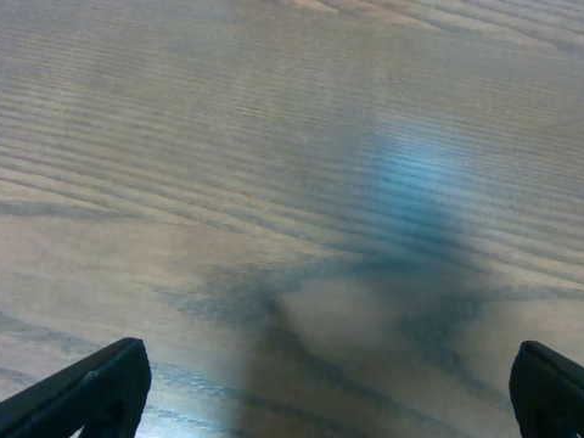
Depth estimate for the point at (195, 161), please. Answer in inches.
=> 9.1 in
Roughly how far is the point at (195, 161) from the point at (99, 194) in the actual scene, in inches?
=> 2.1 in
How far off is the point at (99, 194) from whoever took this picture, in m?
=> 0.223 m
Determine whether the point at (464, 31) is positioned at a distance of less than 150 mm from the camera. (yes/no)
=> no
